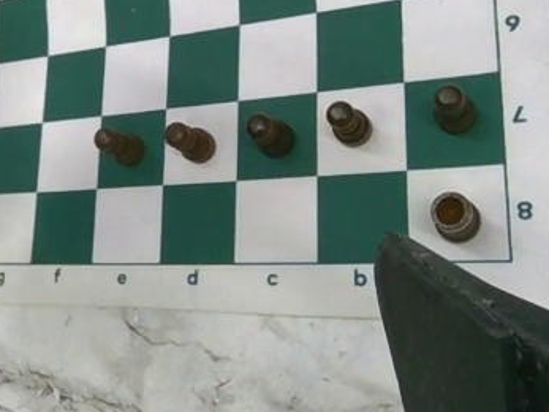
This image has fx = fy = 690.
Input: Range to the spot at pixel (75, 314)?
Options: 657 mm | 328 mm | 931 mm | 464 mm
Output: 328 mm
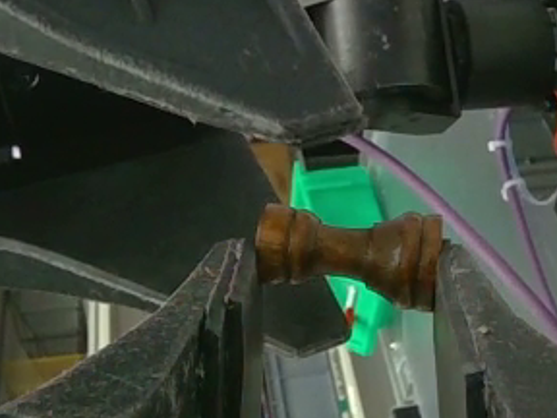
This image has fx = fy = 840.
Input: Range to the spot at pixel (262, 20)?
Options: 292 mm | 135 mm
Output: 135 mm
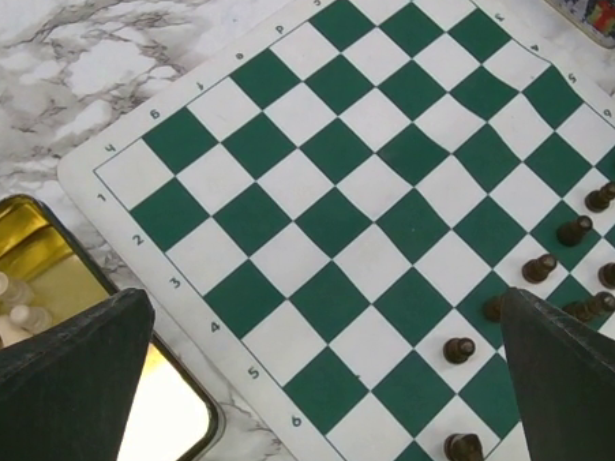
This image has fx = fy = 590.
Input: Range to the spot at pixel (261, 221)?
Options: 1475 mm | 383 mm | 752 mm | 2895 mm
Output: 383 mm
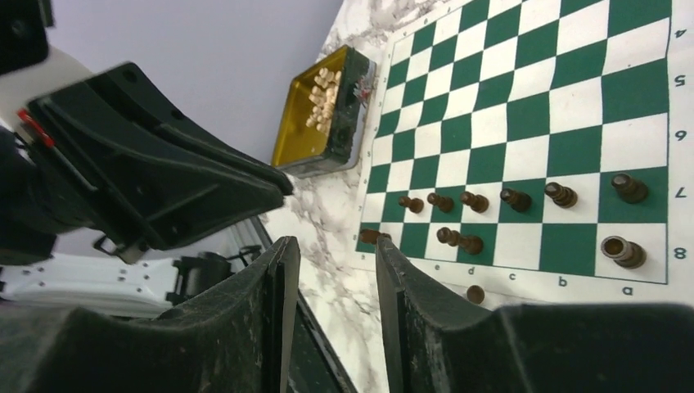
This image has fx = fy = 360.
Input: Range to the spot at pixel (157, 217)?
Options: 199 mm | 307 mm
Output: 199 mm
